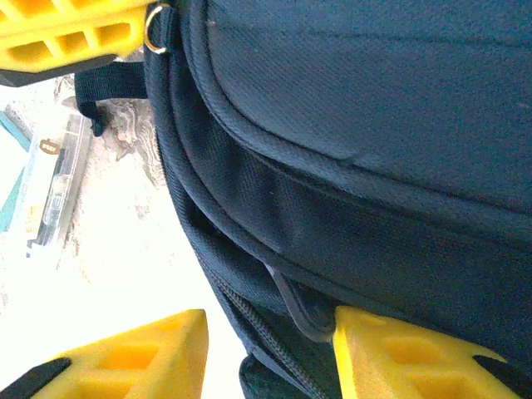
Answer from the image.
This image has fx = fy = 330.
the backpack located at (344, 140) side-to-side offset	Right by 0.016 m
